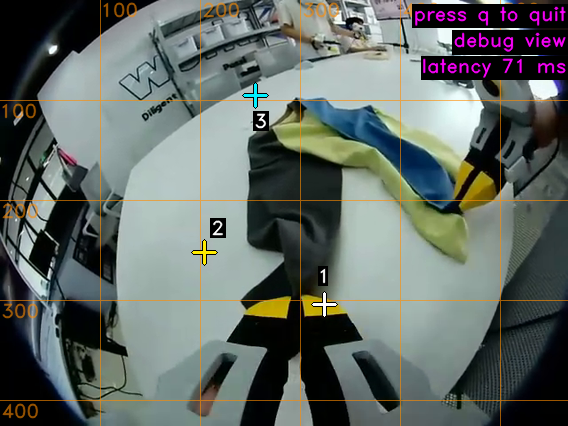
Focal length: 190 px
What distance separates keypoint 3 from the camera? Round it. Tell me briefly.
27 inches, roughly.
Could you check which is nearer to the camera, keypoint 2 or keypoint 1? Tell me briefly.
Keypoint 1, by the look of it.
